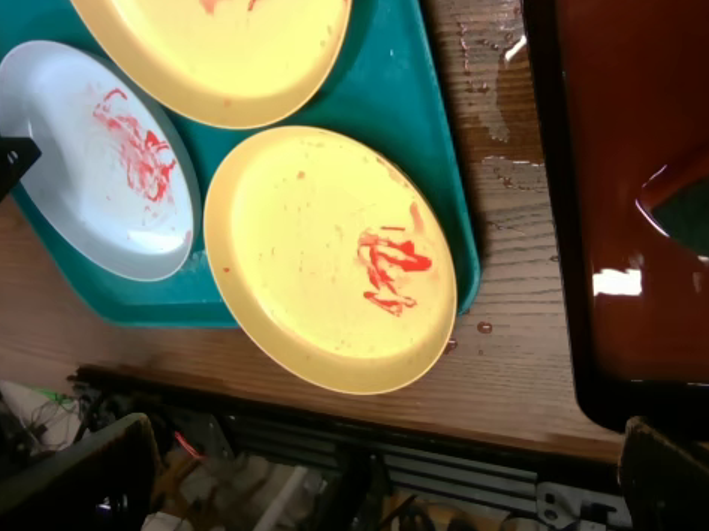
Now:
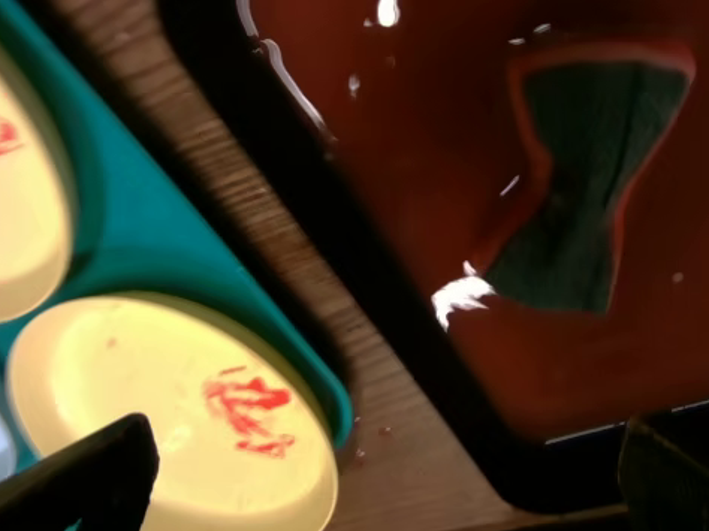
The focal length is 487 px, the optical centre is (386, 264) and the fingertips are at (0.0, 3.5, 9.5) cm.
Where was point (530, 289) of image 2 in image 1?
[689, 230]
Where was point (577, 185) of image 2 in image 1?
out of view
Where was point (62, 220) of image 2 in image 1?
[319, 62]
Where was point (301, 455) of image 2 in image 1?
[415, 318]
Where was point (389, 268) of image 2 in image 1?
[570, 182]
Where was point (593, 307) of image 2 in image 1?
out of view
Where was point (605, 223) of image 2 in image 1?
out of view
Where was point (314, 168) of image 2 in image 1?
[554, 78]
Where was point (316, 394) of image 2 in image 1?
[455, 270]
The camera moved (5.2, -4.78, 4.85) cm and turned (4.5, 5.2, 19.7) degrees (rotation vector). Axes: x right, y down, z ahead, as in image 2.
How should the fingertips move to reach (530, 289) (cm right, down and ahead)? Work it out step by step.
In image 1: (689, 230)
Lens distortion: small
Corrected for the turn = (689, 230) rotated by (-4.5, -5.2, -19.7) degrees = (608, 181)
Shift in y = 181 - 289 = -108 px
Pixels from centre = 181 - 264 = -83 px
Depth = (focal length * move down - pixels from centre * move ahead) / shift = (487 * (-4.78) - (-83) * 4.85) / (-108) = (-2327.86 - (-402.55)) / (-108) = -1925.31 / (-108) = 17.8 cm
Right of the camera = (x - centre x) * depth / focal length = (530 - 386) * 17.8 / 487 = 5.3 cm
Down from the camera = (y - centre y) * depth / focal length = (289 - 264) * 17.8 / 487 = 0.9 cm
Offset = (right, down, depth) - fingertips = (5.3, 0.9, 17.8) - (0.0, 3.5, 9.5) = (5.3, -2.6, 8.3) cm
If I closed now, would that point be between the fingertips? no
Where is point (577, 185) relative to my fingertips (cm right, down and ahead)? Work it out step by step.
In image 1: out of view, so can't triangulate
Depth by eye ~ 15.7 cm
Right of the camera = (x - centre x) * depth / focal length = (577 - 386) * 15.7 / 487 = 6.2 cm
Down from the camera = (y - centre y) * depth / focal length = (185 - 264) * 15.7 / 487 = -2.5 cm
Offset = (right, down, depth) - fingertips = (6.2, -2.5, 15.7) - (0.0, 3.5, 9.5) = (6.2, -6.0, 6.2) cm
If I closed now, would that point be between the fingertips? no
